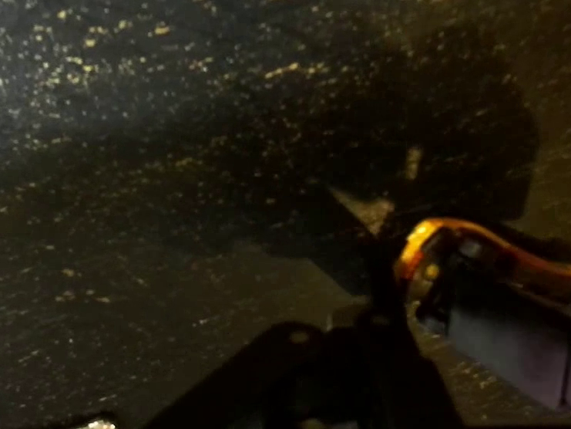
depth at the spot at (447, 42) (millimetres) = 150
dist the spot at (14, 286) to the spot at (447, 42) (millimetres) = 138
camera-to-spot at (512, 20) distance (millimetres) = 149
